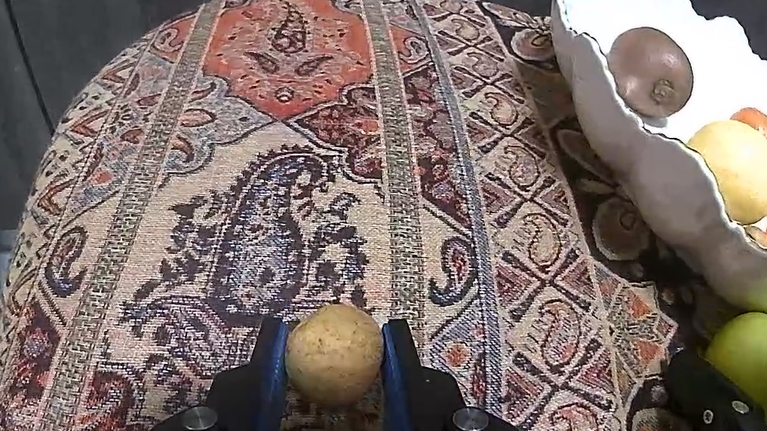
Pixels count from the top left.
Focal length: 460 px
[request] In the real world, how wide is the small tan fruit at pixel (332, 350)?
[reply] 0.023 m.
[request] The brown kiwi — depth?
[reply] 0.208 m.
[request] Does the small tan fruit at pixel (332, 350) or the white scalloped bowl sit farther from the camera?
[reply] The white scalloped bowl.
